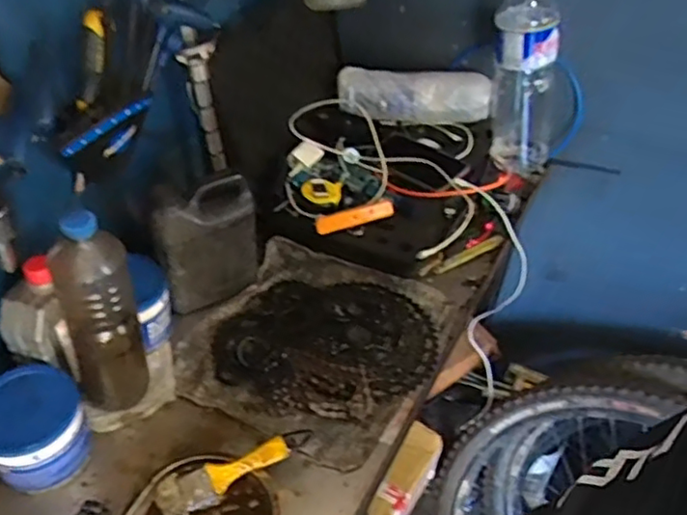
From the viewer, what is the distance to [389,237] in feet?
2.874

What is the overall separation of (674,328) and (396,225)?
0.637 m

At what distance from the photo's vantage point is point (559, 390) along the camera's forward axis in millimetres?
1164

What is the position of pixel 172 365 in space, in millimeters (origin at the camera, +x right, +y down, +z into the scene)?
(-215, 135, 785)

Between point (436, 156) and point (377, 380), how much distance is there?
1.259 ft

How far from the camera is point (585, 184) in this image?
1.077m

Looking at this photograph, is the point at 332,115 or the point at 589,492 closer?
the point at 589,492

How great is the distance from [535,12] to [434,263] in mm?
388

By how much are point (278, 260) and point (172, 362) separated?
21.8 cm

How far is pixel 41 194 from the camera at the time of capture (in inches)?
26.18

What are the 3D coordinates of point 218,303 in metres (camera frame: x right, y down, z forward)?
(-0.172, 0.063, 0.860)

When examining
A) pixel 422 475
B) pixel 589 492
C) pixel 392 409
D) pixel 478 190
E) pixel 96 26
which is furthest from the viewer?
pixel 422 475

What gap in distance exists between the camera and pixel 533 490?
56.63 inches

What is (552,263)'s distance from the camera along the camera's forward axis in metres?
1.167

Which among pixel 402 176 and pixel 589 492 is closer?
pixel 589 492

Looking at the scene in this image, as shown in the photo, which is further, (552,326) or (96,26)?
(552,326)

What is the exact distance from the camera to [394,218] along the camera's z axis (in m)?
0.901

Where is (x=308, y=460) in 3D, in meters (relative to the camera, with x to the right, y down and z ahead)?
(-0.039, 0.226, 0.700)

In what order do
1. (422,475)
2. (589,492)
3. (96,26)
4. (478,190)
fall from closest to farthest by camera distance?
(589,492)
(96,26)
(478,190)
(422,475)

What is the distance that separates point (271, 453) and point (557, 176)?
0.689 meters

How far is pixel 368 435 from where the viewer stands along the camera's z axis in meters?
0.718

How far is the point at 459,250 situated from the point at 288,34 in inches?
17.28

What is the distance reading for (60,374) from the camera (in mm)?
652
